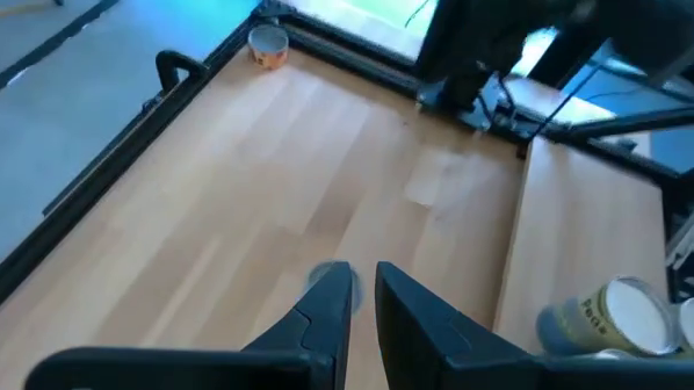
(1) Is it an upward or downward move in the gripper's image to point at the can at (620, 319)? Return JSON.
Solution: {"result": "down"}
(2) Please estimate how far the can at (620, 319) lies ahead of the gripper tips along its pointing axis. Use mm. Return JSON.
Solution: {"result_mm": 179}
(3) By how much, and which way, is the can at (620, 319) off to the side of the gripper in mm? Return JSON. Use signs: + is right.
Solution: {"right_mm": 247}
